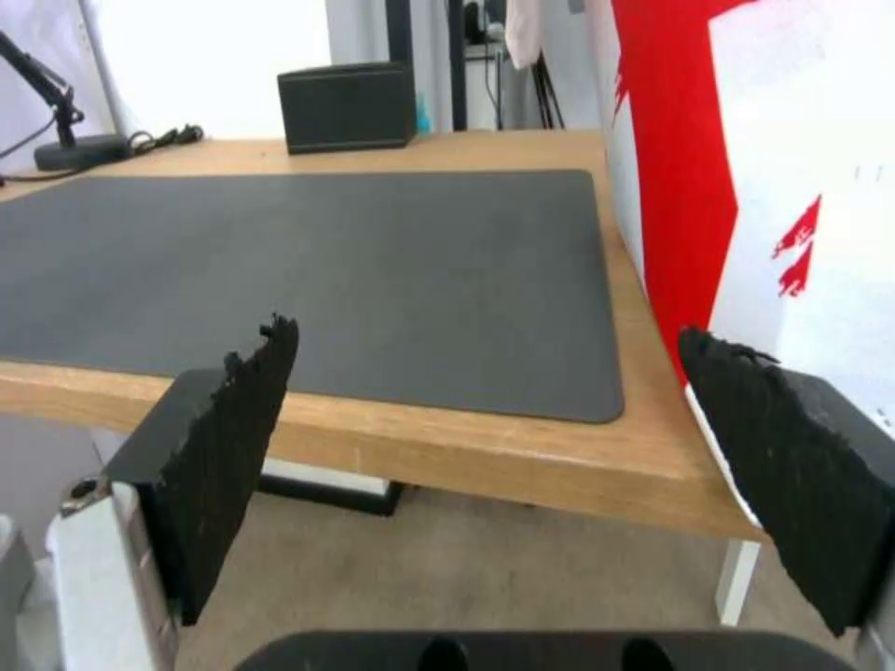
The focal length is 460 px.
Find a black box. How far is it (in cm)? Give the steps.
Pixel: (348, 105)
Edges: (282, 111), (414, 103)
Apparent size = sqrt((414 - 282)**2 + (111 - 103)**2) = 132 px
Physical size ~ 21.5 cm
Depth = focal length * physical size / apparent size = 460 * 21.5 / 132 = 74.9 cm
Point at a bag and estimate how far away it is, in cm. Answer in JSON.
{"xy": [773, 187], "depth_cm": 14.9}
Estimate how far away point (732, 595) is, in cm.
96.1
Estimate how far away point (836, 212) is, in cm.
13.9
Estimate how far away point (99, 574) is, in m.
0.06
